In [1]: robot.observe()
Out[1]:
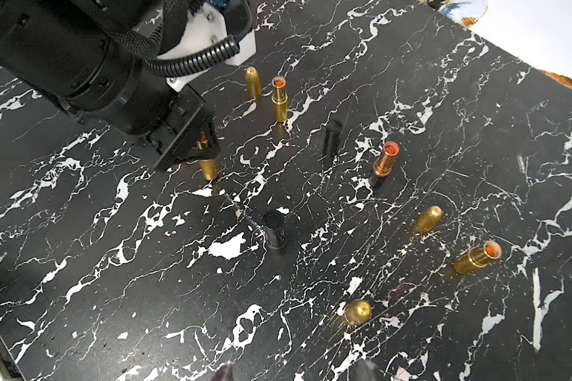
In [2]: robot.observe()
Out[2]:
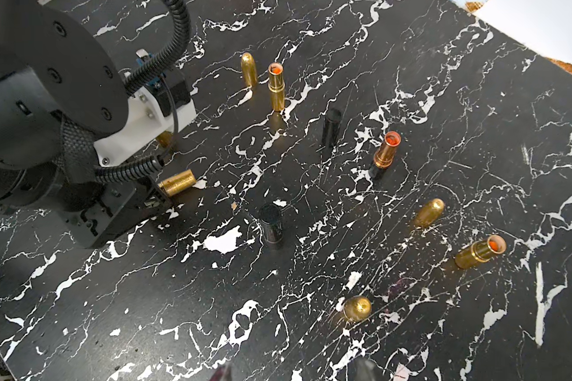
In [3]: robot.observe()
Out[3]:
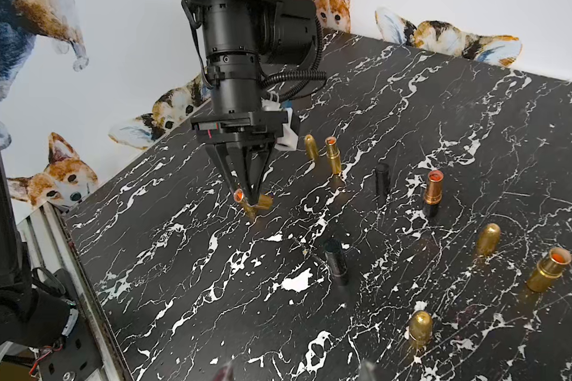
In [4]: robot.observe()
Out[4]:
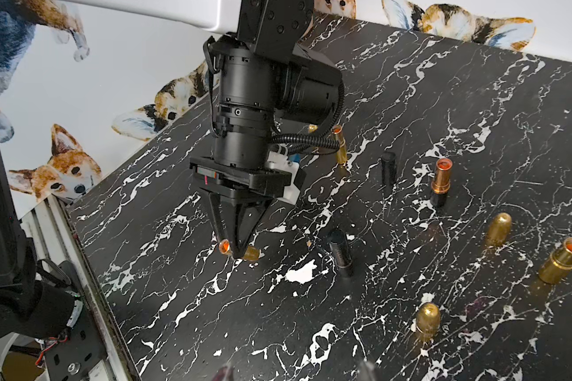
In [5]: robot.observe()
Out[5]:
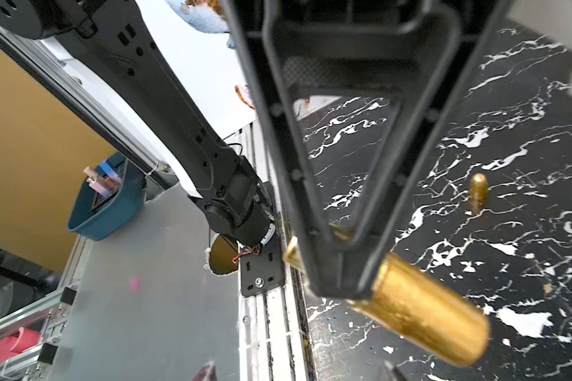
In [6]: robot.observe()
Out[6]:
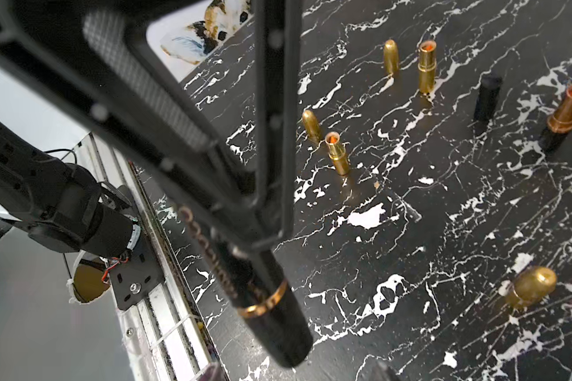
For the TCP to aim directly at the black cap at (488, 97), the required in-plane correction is 19.5 centimetres right and 4.8 centimetres up.
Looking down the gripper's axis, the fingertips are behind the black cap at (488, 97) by 26.5 centimetres.
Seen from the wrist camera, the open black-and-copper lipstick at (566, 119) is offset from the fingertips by 23.4 centimetres right.
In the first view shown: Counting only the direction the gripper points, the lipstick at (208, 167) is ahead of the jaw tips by 26.1 centimetres.
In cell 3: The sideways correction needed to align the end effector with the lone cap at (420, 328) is 10.5 centimetres right.
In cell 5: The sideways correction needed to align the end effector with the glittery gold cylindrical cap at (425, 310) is 3.3 centimetres right.
